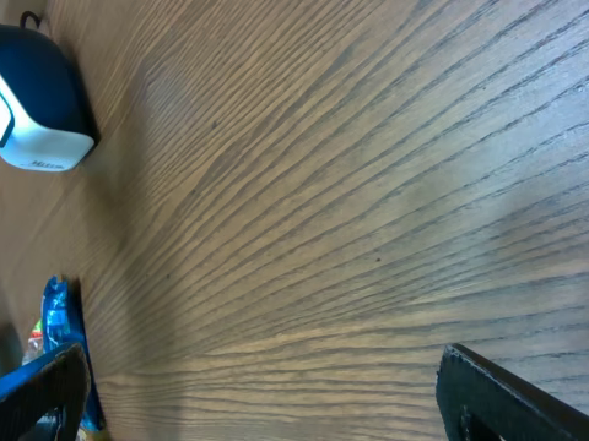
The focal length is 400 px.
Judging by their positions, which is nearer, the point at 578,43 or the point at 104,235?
the point at 578,43

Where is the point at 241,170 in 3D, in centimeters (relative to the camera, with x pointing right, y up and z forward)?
(-3.3, 3.1, 24.5)

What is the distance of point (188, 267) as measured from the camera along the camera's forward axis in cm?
29.9

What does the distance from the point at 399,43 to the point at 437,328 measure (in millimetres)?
127

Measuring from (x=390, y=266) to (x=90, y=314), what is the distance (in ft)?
1.245

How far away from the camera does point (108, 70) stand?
325 millimetres

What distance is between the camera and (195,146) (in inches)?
10.59

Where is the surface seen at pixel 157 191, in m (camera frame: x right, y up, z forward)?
(-0.109, 0.023, 0.308)

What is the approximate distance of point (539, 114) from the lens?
14.8 cm

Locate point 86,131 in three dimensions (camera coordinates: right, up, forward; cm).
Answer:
(-18.8, 8.0, 34.3)

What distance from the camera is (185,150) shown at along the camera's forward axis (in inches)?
10.88

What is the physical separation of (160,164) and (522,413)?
0.280 meters

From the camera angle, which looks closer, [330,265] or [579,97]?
[579,97]

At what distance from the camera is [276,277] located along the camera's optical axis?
9.53 inches

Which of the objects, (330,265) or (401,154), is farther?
(330,265)

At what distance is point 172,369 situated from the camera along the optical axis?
1.115 ft

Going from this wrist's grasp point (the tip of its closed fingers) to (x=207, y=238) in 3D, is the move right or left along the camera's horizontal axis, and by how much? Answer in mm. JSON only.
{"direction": "left", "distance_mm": 53}

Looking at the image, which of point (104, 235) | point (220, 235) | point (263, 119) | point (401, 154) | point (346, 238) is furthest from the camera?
point (104, 235)

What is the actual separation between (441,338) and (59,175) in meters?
0.424

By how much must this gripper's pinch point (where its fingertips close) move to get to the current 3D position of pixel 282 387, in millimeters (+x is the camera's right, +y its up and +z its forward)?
(1, -73, 162)

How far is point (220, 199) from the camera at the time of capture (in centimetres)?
26.3

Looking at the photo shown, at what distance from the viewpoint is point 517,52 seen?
0.148 m

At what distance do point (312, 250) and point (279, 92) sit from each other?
8.8 cm

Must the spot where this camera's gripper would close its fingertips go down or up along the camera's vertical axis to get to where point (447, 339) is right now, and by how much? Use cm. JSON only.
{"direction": "down", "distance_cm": 1.9}

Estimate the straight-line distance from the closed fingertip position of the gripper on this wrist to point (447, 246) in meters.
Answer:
0.112

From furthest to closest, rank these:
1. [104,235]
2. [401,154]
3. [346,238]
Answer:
[104,235] → [346,238] → [401,154]

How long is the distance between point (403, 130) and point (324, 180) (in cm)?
4.8
